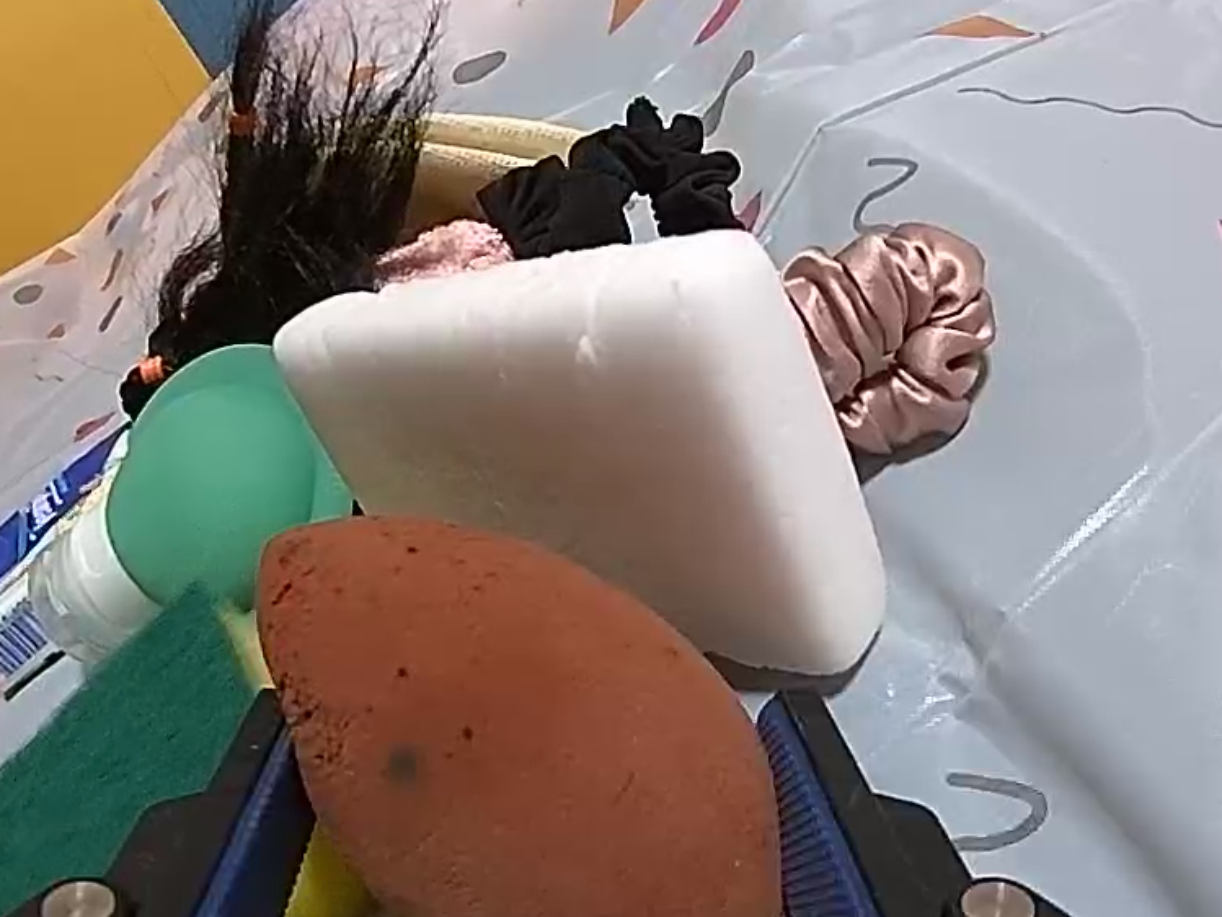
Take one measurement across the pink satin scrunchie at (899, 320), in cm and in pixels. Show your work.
True size ≈ 3.3 cm
Edge pixels: (868, 230), (944, 437)
Size in pixels = √((944 − 868)² + (437 − 230)²) = 221 px
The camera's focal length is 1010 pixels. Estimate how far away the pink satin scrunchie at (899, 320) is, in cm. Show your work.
Distance from the camera = focal length × true size / size in pixels = 1010 × 3.3 / 221 = 15.1 cm
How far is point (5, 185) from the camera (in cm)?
89.3
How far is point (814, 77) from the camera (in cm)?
24.0
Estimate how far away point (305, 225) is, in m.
0.21
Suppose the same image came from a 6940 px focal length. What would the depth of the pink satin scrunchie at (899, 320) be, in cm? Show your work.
Distance from the camera = focal length × true size / size in pixels = 6940 × 3.3 / 221 = 103.6 cm
